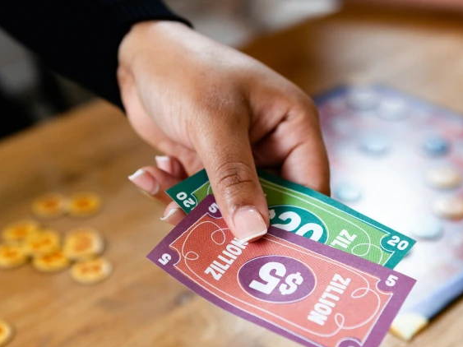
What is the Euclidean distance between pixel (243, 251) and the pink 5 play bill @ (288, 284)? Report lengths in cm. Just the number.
2.6
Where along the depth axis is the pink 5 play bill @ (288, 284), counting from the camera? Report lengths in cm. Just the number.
35.9
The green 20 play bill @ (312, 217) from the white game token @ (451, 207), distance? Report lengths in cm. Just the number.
11.0
